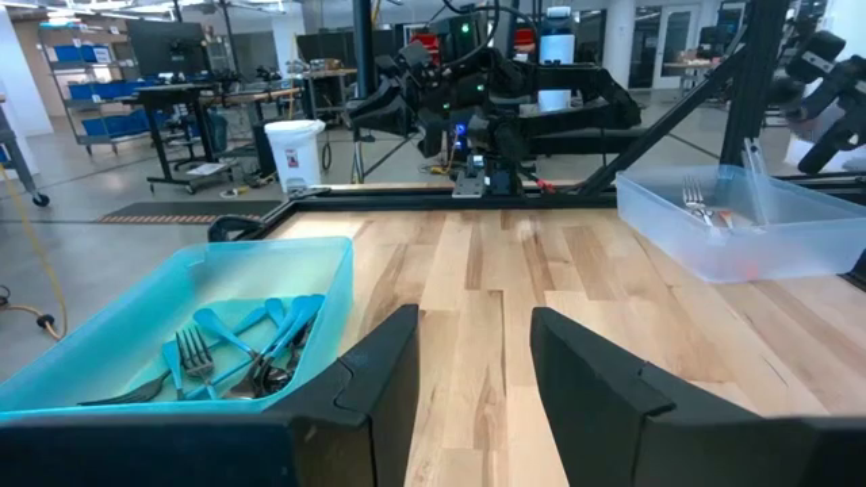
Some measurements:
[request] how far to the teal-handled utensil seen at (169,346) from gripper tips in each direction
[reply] 0.253 m to the left; 0.163 m down; 0.242 m forward.
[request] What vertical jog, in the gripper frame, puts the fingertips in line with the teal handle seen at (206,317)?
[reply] 0.161 m down.
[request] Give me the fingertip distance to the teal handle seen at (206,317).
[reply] 0.416 m.
